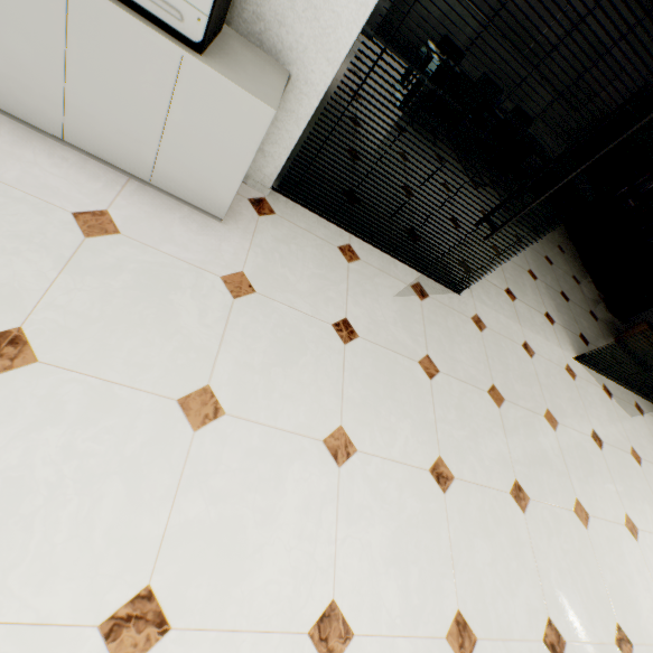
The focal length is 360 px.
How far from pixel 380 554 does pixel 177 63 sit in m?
2.42

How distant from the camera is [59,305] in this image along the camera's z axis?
4.95 feet

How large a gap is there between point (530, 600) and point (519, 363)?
1924mm

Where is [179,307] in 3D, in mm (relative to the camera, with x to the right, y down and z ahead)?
(-737, -97, 1801)

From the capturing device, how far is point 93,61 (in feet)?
5.02

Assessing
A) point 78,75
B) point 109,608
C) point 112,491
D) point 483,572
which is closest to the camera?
point 109,608

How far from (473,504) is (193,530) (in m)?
1.68

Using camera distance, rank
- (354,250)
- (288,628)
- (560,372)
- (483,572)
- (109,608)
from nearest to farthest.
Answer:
(109,608), (288,628), (483,572), (354,250), (560,372)

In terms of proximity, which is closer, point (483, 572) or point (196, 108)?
point (196, 108)

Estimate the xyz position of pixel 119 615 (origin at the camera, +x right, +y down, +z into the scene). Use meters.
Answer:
(-0.66, 0.92, 1.18)

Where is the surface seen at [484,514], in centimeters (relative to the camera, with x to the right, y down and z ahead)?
(98, 116, 225)

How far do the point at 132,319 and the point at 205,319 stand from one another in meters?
0.33

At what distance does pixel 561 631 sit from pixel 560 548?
0.49 m

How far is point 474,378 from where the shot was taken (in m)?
2.91

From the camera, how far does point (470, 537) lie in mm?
2113

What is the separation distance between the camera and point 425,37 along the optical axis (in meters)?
6.49

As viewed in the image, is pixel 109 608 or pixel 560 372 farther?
pixel 560 372

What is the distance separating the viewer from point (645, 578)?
2.86m

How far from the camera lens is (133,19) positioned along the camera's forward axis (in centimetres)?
140

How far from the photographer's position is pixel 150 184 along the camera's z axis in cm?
203

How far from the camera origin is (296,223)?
103 inches

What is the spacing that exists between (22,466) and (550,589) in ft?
9.36
